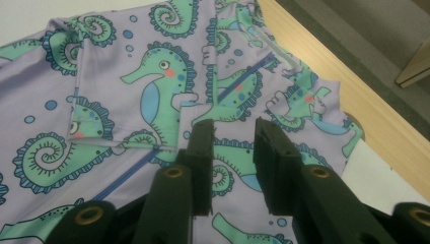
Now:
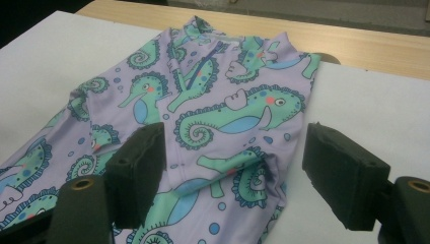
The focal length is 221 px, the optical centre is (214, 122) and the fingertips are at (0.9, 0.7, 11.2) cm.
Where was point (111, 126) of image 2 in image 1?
[106, 111]
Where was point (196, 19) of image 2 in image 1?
[254, 3]
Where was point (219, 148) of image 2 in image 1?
[238, 209]
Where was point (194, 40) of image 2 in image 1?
[243, 32]
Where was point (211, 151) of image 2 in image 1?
[229, 210]
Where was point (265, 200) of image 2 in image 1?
out of view
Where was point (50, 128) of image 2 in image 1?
[4, 61]
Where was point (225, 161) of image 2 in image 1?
[247, 237]
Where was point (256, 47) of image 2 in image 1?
[307, 85]
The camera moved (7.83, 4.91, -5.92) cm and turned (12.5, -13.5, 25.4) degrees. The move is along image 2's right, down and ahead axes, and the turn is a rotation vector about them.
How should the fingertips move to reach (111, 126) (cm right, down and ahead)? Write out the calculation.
Same point in image 1: (106, 111)
Lens distortion: small
Corrected for the turn = (106, 111) rotated by (-12.5, 13.5, -25.4) degrees = (177, 192)
Disparity in x = 177 - 111 = 66 px
Pixels from centre = 177 - 214 = -37 px
Depth = (focal length * move right - pixels from centre * move ahead) / disparity = (221 * 7.83 - (-37) * (-5.92)) / 66 = (1730.43 - 219.04) / 66 = 1511.39 / 66 = 22.9 cm
Right of the camera ≈ -10.8 cm
Down from the camera ≈ 0.5 cm
Offset = (right, down, depth) - fingertips = (-10.8, 0.5, 22.9) - (0.9, 0.7, 11.2) = (-11.7, -0.2, 11.7) cm
Would closing now pinch that exact spot? no
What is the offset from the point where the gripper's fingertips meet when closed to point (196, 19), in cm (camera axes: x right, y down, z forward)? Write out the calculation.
Same point in image 1: (254, 3)
Lens distortion: small
Corrected for the turn = (254, 3) rotated by (-12.5, 13.5, -25.4) degrees = (259, 39)
Disparity in x = 259 - 196 = 63 px
Pixels from centre = 259 - 214 = 45 px
Depth = (focal length * move right - pixels from centre * move ahead) / disparity = (221 * 7.83 - 45 * (-5.92)) / 63 = (1730.43 - (-266.4)) / 63 = 1996.83 / 63 = 31.7 cm
Right of the camera = (x - centre x) * depth / focal length = (196 - 214) * 31.7 / 221 = -2.6 cm
Down from the camera = (y - centre y) * depth / focal length = (19 - 122) * 31.7 / 221 = -14.8 cm
Offset = (right, down, depth) - fingertips = (-2.6, -14.8, 31.7) - (0.9, 0.7, 11.2) = (-3.5, -15.5, 20.5) cm
Would closing now pinch that exact spot? no
